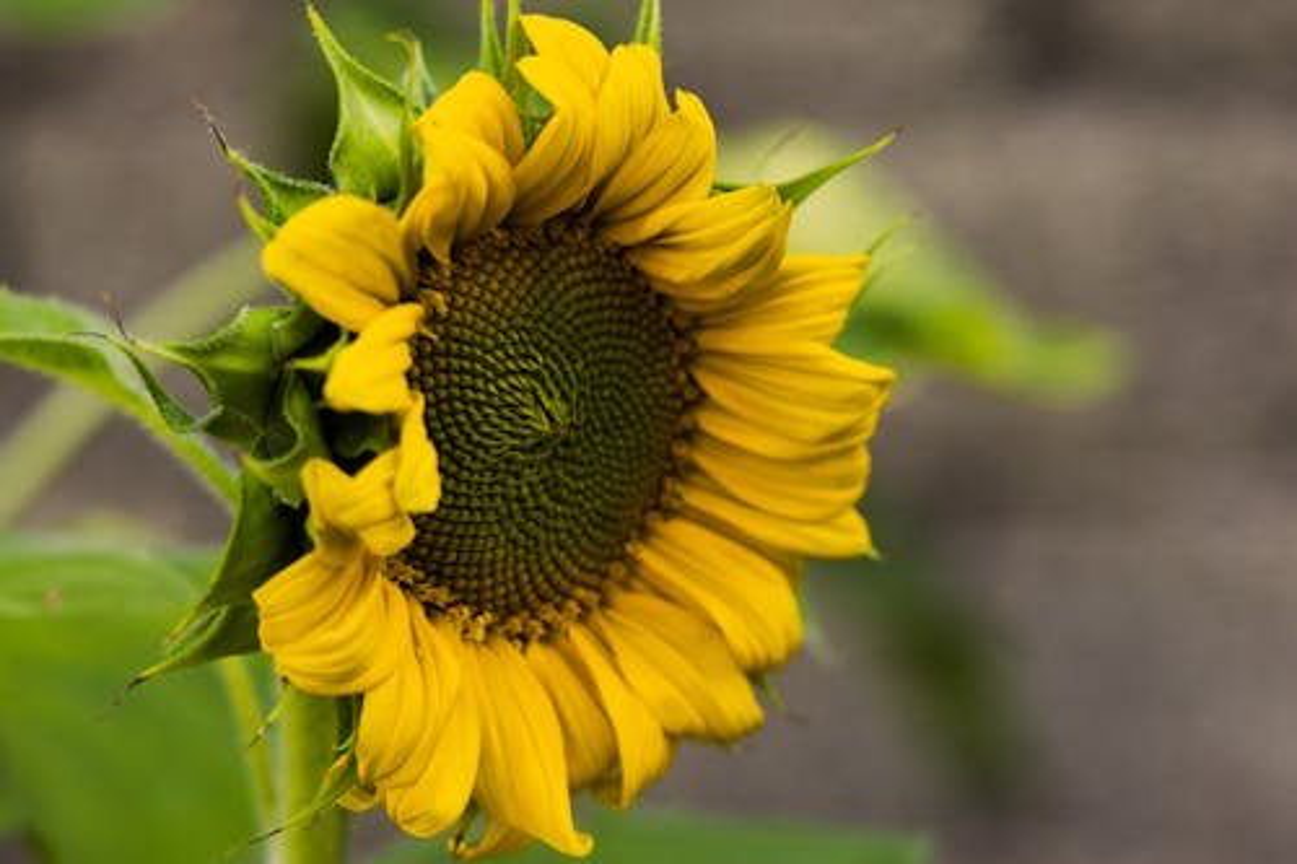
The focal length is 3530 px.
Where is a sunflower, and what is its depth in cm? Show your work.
Position in the image: (566, 452)
Endpoints: (496, 849), (629, 48)
Apparent span = sqrt((629 - 496)^2 + (849 - 48)^2) = 812 px
Physical span ≈ 14.8 cm
Distance = focal length * physical span / apparent span = 3530 * 14.8 / 812 = 64.3 cm
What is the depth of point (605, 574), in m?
0.674
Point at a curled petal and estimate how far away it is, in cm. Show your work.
Position in the image: (522, 751)
Endpoints: (488, 642), (553, 847)
Apparent span = sqrt((553 - 488)^2 + (847 - 642)^2) = 215 px
Physical span ≈ 3.8 cm
Distance = focal length * physical span / apparent span = 3530 * 3.8 / 215 = 62.4 cm
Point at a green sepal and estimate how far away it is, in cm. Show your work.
Position in the image: (234, 582)
Endpoints: (133, 686), (278, 502)
Apparent span = sqrt((278 - 133)^2 + (686 - 502)^2) = 234 px
Physical span ≈ 4.0 cm
Distance = focal length * physical span / apparent span = 3530 * 4.0 / 234 = 60.3 cm
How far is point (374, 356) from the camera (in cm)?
58.6
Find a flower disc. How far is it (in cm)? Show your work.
Position in the image: (538, 424)
Endpoints: (512, 631), (569, 227)
Apparent span = sqrt((569 - 512)^2 + (631 - 227)^2) = 408 px
Physical span ≈ 7.6 cm
Distance = focal length * physical span / apparent span = 3530 * 7.6 / 408 = 65.8 cm
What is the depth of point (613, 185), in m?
0.629
